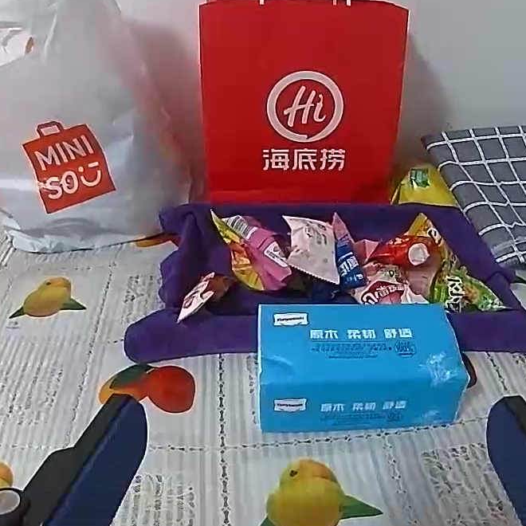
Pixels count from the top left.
**Question:** If this image were displayed normally, would the blue tissue pack near (358, 366) show up on the left or right half?
**Answer:** Right

**Question:** Does the right side of the frame lie nearer to the blue tissue pack near (358, 366) than the left side does?
**Answer:** Yes

**Question:** Would the white plastic bag near (55, 131) be on the left or right hand side of a person facing the camera head-on?
**Answer:** Right

